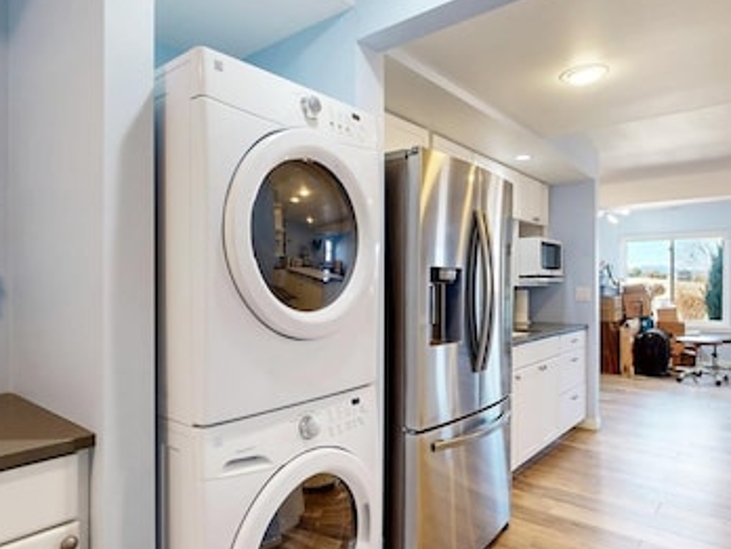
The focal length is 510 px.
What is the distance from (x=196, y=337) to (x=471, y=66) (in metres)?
1.89

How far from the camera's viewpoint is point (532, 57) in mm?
2349

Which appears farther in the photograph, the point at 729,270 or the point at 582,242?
the point at 729,270

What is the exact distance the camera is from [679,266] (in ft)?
25.5

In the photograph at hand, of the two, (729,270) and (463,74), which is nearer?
(463,74)

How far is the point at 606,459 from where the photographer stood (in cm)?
360

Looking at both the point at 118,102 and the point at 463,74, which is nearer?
the point at 118,102

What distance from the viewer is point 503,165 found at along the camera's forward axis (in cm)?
394

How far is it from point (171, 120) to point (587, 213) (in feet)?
13.2

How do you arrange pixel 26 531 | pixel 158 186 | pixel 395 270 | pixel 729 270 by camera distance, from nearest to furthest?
pixel 26 531 < pixel 158 186 < pixel 395 270 < pixel 729 270

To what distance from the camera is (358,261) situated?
1517mm

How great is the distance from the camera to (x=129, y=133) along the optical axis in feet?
3.85

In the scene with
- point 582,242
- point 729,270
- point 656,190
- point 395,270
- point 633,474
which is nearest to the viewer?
point 395,270

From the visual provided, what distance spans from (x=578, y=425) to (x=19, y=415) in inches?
162

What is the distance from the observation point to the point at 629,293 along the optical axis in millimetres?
7346

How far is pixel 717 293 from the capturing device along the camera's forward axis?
24.4 ft

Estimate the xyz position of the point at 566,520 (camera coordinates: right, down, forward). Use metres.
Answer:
(1.02, 1.27, 2.68)

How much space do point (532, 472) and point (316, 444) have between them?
2471 millimetres

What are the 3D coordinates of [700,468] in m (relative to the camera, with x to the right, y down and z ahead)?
(2.17, 1.27, 3.44)

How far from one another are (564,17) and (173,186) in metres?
1.65

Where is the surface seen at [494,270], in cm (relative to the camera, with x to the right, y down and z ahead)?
(56, -2, 228)

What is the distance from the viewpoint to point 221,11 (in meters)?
1.80

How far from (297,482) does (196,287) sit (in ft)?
1.91
